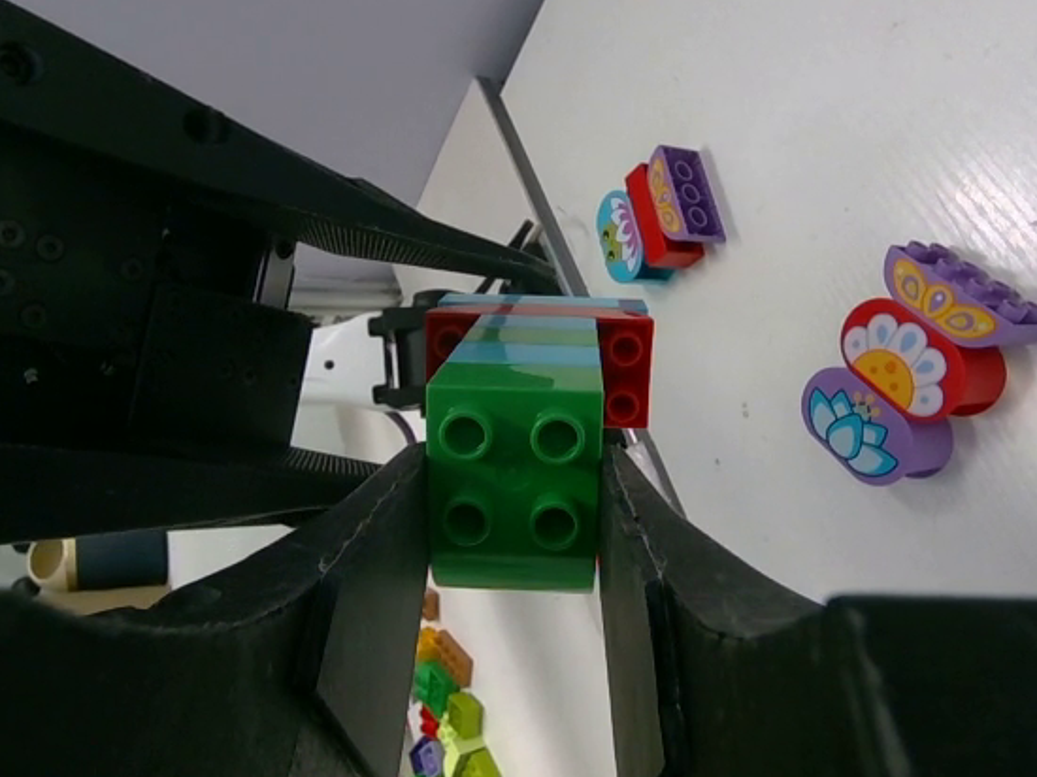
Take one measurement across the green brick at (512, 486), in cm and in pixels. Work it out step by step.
Real span ≈ 4.2 cm
Endpoints: (511, 587), (515, 364)
Span in pixels = √((515 − 511)² + (587 − 364)²) = 223 px
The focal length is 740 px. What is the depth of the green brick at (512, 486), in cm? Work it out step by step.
Distance from the camera = focal length × real span / span in pixels = 740 × 4.2 / 223 = 13.9 cm
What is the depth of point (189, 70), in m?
0.61
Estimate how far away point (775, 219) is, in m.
0.41
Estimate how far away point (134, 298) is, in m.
0.17
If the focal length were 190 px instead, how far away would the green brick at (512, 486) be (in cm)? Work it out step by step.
Distance from the camera = focal length × real span / span in pixels = 190 × 4.2 / 223 = 3.6 cm
